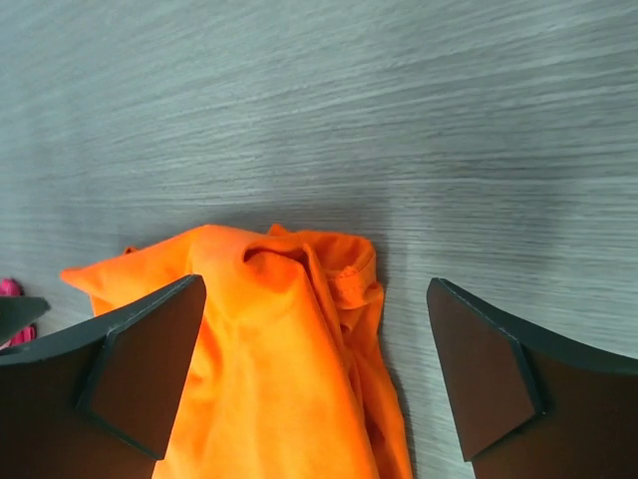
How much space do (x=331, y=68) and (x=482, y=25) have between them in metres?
0.072

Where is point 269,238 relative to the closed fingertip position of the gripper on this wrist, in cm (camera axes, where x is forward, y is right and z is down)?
(2.3, -2.0, -1.8)

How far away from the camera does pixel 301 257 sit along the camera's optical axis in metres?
0.177

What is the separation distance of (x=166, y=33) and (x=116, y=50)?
60 millimetres

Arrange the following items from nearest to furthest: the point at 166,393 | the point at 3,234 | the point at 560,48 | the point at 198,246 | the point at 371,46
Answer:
the point at 166,393
the point at 560,48
the point at 371,46
the point at 198,246
the point at 3,234

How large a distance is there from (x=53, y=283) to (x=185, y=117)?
0.274m

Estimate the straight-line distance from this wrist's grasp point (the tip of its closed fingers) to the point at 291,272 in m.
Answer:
0.028

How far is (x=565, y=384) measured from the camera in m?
0.065

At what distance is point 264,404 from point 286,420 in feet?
0.057

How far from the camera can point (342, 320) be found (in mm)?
182

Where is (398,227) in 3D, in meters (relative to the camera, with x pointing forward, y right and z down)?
(0.191, 0.038, -0.006)

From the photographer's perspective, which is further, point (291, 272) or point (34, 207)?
point (34, 207)

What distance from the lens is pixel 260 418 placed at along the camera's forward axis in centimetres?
21.8

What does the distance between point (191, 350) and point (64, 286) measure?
0.337m

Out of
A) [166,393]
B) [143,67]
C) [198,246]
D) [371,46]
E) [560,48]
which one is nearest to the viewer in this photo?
[166,393]

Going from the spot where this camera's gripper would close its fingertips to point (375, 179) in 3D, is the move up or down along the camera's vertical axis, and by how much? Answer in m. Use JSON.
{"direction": "up", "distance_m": 0.048}

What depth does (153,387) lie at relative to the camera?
0.342 feet

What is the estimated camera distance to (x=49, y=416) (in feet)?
0.214

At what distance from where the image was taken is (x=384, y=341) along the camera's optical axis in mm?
205

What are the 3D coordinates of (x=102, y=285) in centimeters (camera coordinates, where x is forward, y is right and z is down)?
(26.8, -15.1, 3.2)

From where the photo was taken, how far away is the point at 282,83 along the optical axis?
21.4 centimetres

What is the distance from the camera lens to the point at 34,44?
0.354 m

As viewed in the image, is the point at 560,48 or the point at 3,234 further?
the point at 3,234

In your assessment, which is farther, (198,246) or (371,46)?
(198,246)

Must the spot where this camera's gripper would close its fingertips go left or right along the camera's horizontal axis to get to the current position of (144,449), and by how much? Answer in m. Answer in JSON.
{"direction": "left", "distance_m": 0.043}

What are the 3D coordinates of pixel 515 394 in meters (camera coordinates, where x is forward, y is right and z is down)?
(0.082, 0.041, 0.033)

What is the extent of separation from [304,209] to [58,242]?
305 millimetres
